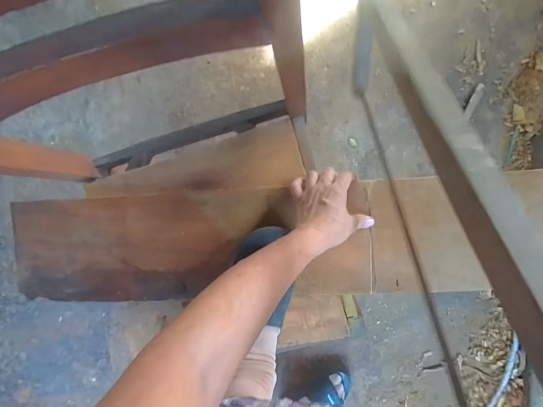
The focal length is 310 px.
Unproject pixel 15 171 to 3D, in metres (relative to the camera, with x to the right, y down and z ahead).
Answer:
(-0.331, -0.042, 0.406)

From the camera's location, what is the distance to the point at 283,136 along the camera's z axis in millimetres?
494

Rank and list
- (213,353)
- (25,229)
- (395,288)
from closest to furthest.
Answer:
(213,353), (395,288), (25,229)

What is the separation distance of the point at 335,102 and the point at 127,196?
25.56 inches

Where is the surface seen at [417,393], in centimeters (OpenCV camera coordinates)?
(44.6, 58.1, 91.7)

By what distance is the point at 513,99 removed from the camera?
2.739 ft

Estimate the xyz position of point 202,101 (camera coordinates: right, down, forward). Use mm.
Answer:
(-212, -319, 956)

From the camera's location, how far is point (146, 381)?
0.572ft

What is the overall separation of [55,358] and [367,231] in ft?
4.11

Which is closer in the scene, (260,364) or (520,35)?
(260,364)

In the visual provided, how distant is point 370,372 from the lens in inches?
36.78

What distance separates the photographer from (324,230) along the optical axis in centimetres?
37.3

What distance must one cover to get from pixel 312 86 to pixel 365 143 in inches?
9.25

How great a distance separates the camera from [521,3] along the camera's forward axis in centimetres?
82.6

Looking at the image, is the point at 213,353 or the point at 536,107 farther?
the point at 536,107

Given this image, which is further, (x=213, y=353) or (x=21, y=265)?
(x=21, y=265)

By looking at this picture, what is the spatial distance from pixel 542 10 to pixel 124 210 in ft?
3.83

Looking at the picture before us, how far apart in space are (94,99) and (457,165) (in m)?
1.11

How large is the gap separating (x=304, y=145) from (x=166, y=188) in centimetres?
23.2

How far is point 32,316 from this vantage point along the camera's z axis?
1068mm

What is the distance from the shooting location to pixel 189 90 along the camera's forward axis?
953 millimetres

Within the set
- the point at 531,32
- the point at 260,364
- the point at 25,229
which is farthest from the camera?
the point at 531,32

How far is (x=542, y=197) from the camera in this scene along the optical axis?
0.43 meters
